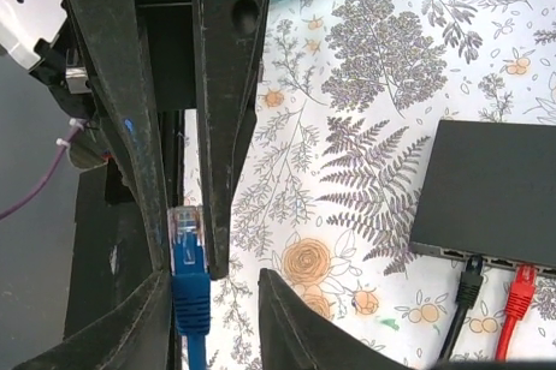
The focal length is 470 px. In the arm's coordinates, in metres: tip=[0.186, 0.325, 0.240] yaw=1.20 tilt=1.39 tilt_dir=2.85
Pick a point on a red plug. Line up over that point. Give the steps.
Red plug: at (519, 288)
Going straight down, the gripper lands at: (215, 281)
Offset right in the image ≈ 0.113 m
Offset up in the image ≈ 0.047 m
Image right, in the arm's axes = (cos(yaw), sin(yaw)) = (cos(1.20), sin(1.20)) = (0.362, 0.932)
Image up, in the arm's axes = (-sin(yaw), cos(yaw)) = (-0.932, 0.362)
Move = offset right × image right + offset up × image up = 0.113 × (0.362, 0.932) + 0.047 × (-0.932, 0.362) = (-0.003, 0.122) m
Target = tip + move = (0.186, 0.325) + (-0.003, 0.122) = (0.183, 0.447) m
Distance to move = √((-0.003)² + 0.122²) = 0.122 m
Lined up already (within 0.02 m)? 0.122 ≥ 0.02, so no
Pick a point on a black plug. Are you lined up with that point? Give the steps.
Black plug: at (466, 278)
Going straight down, the gripper lands at: (215, 281)
Offset right in the image ≈ 0.085 m
Offset up in the image ≈ 0.060 m
Image right, in the arm's axes = (cos(yaw), sin(yaw)) = (cos(1.20), sin(1.20)) = (0.362, 0.932)
Image up, in the arm's axes = (-sin(yaw), cos(yaw)) = (-0.932, 0.362)
Move = offset right × image right + offset up × image up = 0.085 × (0.362, 0.932) + 0.060 × (-0.932, 0.362) = (-0.025, 0.101) m
Target = tip + move = (0.186, 0.325) + (-0.025, 0.101) = (0.161, 0.426) m
Distance to move = √((-0.025)² + 0.101²) = 0.104 m
Lined up (within 0.02 m)? 0.104 ≥ 0.02, so no
